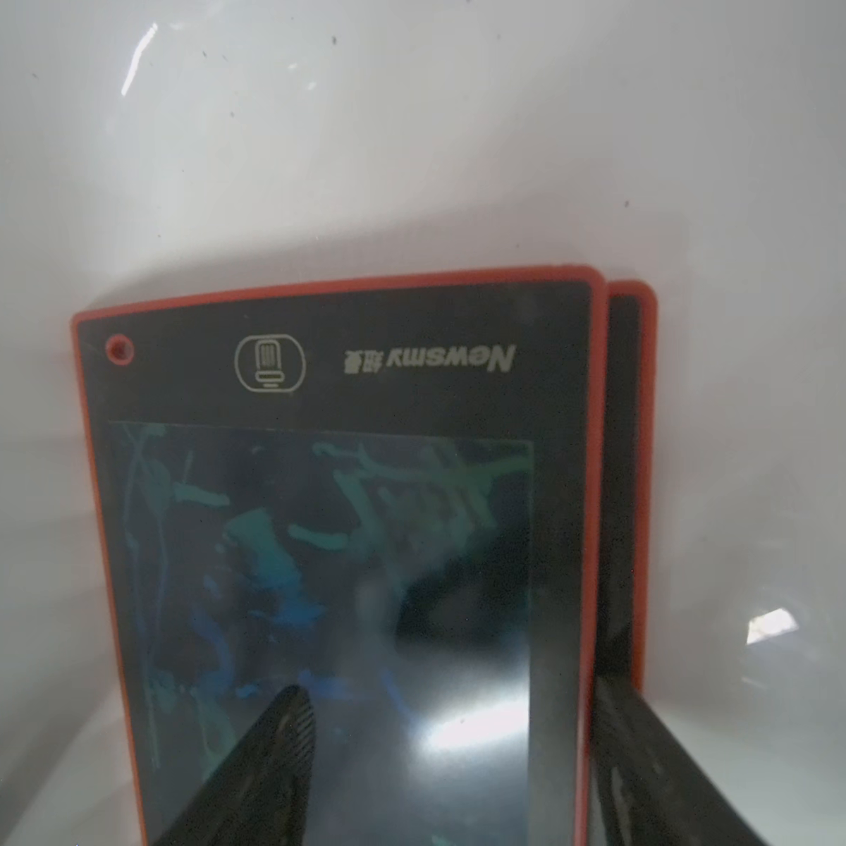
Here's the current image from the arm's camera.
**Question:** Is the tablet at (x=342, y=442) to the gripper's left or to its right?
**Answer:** The tablet at (x=342, y=442)? left.

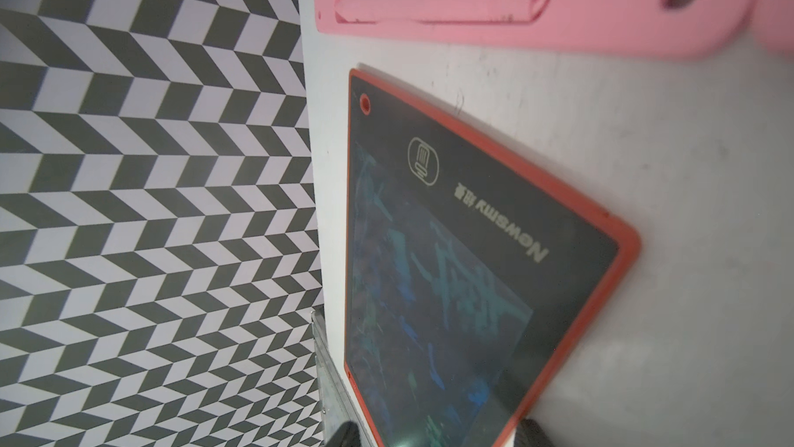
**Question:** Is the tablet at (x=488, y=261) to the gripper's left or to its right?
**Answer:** The tablet at (x=488, y=261)? right.

